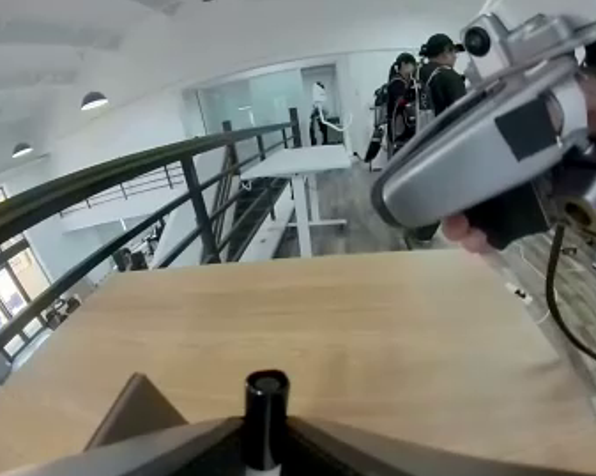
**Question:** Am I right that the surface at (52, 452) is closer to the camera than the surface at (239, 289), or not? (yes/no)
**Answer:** Yes.

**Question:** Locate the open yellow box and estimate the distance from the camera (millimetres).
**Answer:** Not found.

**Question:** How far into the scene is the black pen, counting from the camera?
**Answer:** 83 millimeters.

